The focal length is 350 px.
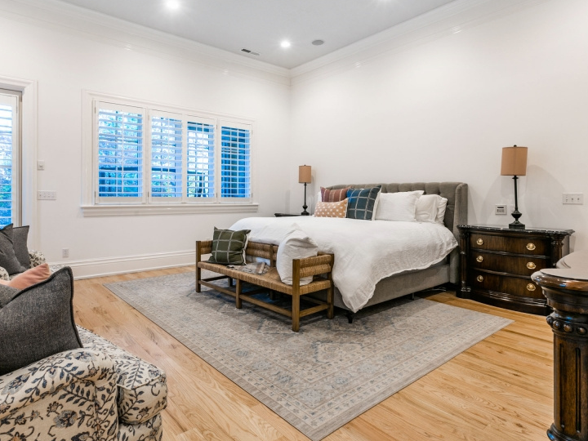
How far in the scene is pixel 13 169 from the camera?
373cm

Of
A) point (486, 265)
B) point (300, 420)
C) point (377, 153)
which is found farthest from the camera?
point (377, 153)

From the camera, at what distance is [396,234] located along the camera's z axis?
339cm

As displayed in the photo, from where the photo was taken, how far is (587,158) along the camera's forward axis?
3544 millimetres

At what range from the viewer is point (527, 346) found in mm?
2670

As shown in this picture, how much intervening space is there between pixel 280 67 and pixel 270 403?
5736mm

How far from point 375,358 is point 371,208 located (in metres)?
2.30

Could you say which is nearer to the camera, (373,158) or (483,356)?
(483,356)

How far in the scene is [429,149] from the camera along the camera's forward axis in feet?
15.3

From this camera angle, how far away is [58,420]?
844 mm

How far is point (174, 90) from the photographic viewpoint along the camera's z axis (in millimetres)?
4936

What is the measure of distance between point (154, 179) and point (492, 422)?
175 inches

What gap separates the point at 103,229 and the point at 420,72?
4.63 meters

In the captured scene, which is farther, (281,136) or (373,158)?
(281,136)

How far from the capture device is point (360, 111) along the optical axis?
17.7 ft

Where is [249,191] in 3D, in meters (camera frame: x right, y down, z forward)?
(-0.79, -0.51, 6.00)

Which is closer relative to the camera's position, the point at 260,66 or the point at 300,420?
the point at 300,420

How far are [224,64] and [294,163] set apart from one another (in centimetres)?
208

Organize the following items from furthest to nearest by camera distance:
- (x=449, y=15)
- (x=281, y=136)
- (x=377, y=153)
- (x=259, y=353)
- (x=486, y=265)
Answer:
(x=281, y=136)
(x=377, y=153)
(x=449, y=15)
(x=486, y=265)
(x=259, y=353)

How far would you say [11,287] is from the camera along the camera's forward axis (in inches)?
38.8

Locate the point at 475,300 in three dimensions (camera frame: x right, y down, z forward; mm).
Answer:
(1833, 807, 3820)

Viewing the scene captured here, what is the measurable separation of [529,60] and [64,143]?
528cm

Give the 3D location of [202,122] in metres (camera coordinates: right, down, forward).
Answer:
(-1.44, -1.53, 5.29)
